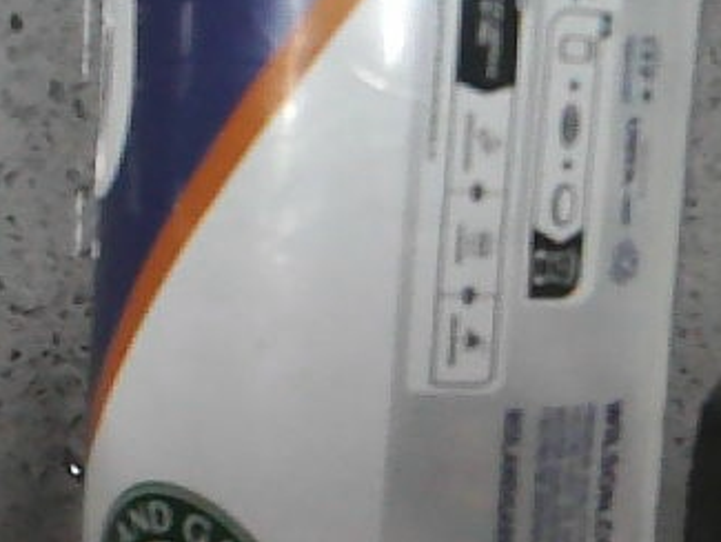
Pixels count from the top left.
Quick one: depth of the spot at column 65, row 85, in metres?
0.160 metres
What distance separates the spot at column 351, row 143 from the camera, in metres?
0.104 metres
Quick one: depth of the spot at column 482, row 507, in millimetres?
111 millimetres
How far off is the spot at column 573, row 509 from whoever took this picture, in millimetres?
117 millimetres
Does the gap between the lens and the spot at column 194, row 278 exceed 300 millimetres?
No
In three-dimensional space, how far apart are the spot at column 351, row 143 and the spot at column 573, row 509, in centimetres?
4.5 centimetres
